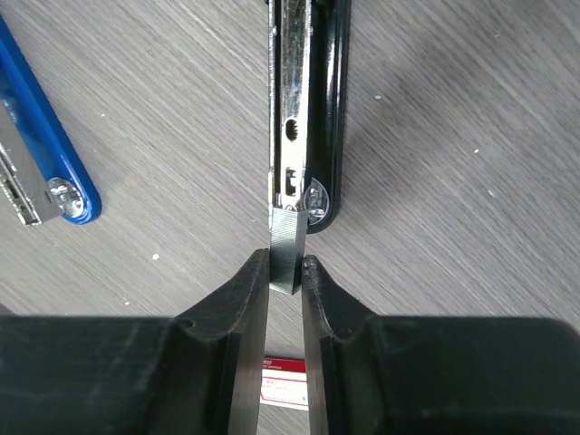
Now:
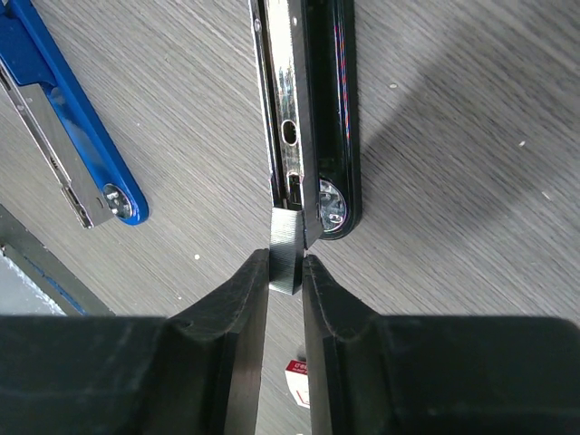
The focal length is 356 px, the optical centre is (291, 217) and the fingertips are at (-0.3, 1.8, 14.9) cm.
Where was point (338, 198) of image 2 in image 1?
[320, 194]
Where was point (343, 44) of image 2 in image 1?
[339, 57]
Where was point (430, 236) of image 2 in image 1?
[398, 228]
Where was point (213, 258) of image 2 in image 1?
[175, 258]
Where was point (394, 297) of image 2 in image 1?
[360, 286]
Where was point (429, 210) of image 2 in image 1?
[398, 206]
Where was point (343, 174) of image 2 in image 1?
[328, 173]
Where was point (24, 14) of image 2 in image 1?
out of view
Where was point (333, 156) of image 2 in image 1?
[320, 155]
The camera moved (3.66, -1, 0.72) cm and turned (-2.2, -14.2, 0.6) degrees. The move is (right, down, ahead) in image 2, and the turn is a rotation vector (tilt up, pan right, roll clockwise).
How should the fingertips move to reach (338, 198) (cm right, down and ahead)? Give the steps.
In image 1: (320, 194)
Lens distortion: small
Without the rotation = (320, 194) rotated by (2.2, 14.2, -0.6) degrees = (413, 178)
Parallax in x = 413 - 338 = 75 px
Pixels from centre = 413 - 291 = 122 px
Depth = (focal length × move right - pixels from centre × move ahead) / parallax = (356 × 3.66 - 122 × 0.72) / 75 = (1302.96 - 87.84) / 75 = 1215.12 / 75 = 16.2 cm
Right of the camera = (x - centre x) × depth / focal length = (338 - 291) × 16.2 / 356 = 2.1 cm
Down from the camera = (y - centre y) × depth / focal length = (198 - 217) × 16.2 / 356 = -0.9 cm
Offset = (right, down, depth) - fingertips = (2.1, -0.9, 16.2) - (-0.3, 1.8, 14.9) = (2.4, -2.7, 1.3) cm
Between the fingers? no
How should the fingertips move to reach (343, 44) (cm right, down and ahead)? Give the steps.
In image 1: (339, 57)
Lens distortion: small
Without the rotation = (339, 57) rotated by (2.2, 14.2, -0.6) degrees = (434, 28)
Parallax in x = 434 - 343 = 91 px
Pixels from centre = 434 - 291 = 143 px
Depth = (focal length × move right - pixels from centre × move ahead) / parallax = (356 × 3.66 - 143 × 0.72) / 91 = (1302.96 - 102.96) / 91 = 1200 / 91 = 13.2 cm
Right of the camera = (x - centre x) × depth / focal length = (343 - 291) × 13.2 / 356 = 1.9 cm
Down from the camera = (y - centre y) × depth / focal length = (44 - 217) × 13.2 / 356 = -6.4 cm
Offset = (right, down, depth) - fingertips = (1.9, -6.4, 13.2) - (-0.3, 1.8, 14.9) = (2.2, -8.2, -1.7) cm
Between the fingers? no
